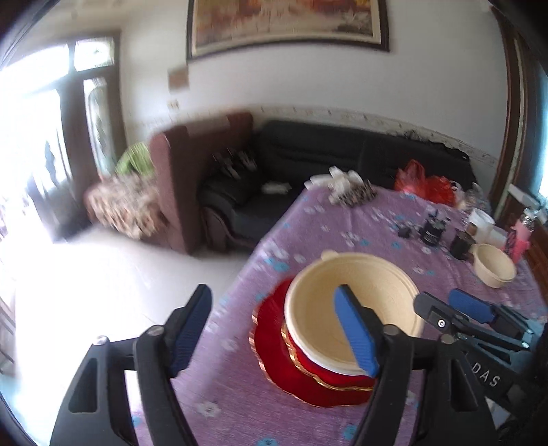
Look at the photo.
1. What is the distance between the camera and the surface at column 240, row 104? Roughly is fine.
1.7 m
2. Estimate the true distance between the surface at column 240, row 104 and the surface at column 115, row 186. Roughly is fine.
1.5 m
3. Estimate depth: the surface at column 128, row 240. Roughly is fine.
1.6 m
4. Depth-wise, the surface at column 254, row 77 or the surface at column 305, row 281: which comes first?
the surface at column 305, row 281
